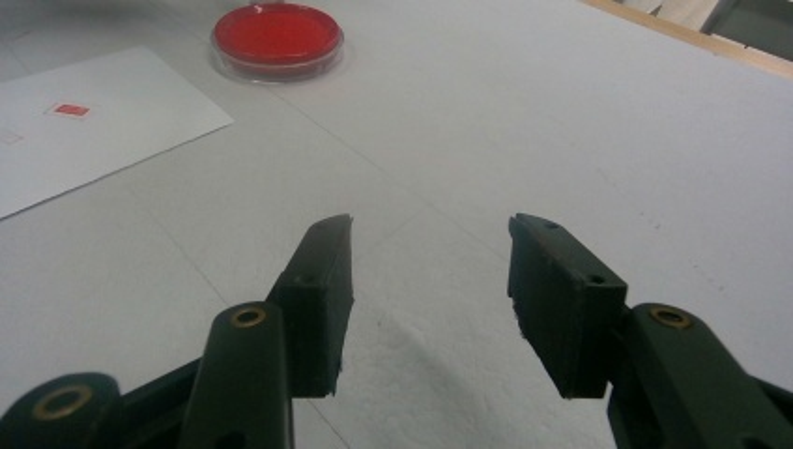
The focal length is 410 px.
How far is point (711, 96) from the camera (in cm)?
27.3
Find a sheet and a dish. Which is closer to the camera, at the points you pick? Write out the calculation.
Sheet: pixel (83, 126), depth ≈ 19.8 cm
Dish: pixel (279, 38), depth ≈ 24.6 cm
Depths: 19.8 < 24.6
Closer: sheet
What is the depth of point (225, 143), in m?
0.200
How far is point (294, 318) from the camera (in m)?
0.071
